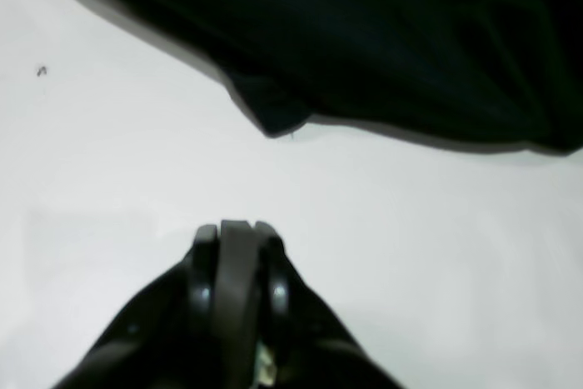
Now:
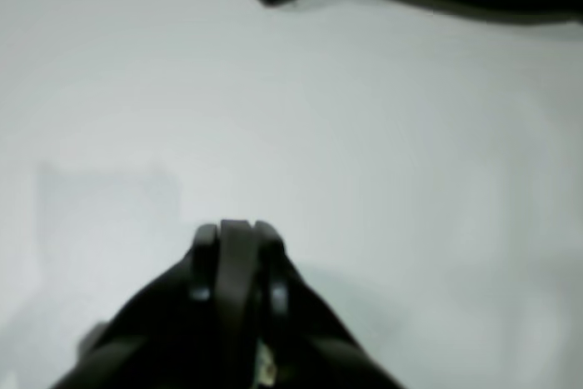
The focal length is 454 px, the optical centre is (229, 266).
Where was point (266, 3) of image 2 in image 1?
[267, 134]
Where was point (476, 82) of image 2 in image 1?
[448, 201]
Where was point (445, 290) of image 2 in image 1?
[426, 380]
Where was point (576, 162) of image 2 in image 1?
[534, 267]
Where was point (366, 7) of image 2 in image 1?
[354, 139]
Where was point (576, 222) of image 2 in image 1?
[536, 320]
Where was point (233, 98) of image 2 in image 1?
[245, 215]
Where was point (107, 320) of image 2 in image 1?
out of view
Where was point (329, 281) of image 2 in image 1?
hidden
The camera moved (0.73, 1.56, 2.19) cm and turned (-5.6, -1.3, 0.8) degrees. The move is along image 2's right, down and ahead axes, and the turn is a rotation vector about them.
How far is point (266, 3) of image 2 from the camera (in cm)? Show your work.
Same point in image 1: (267, 134)
Lens distortion: small
With the camera's turn undone = (267, 134) rotated by (5.6, 1.3, -0.8) degrees = (277, 83)
Parallax in y = 83 − 3 = 80 px
Pixels from centre = 83 − 266 = -183 px
Depth = (focal length × move down − pixels from centre × move ahead) ÷ parallax = (454 × 1.56 − (-183) × 2.19) ÷ 80 = (708.24 − (-400.77)) ÷ 80 = 1109.01 ÷ 80 = 13.9 cm
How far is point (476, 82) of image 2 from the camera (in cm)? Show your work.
Same point in image 1: (448, 201)
Lens distortion: small
With the camera's turn undone = (448, 201) rotated by (5.6, 1.3, -0.8) degrees = (464, 151)
Parallax in y = 151 − 82 = 69 px
Pixels from centre = 151 − 266 = -115 px
Depth = (focal length × move down − pixels from centre × move ahead) ÷ parallax = (454 × 1.56 − (-115) × 2.19) ÷ 69 = (708.24 − (-251.85)) ÷ 69 = 960.09 ÷ 69 = 13.9 cm
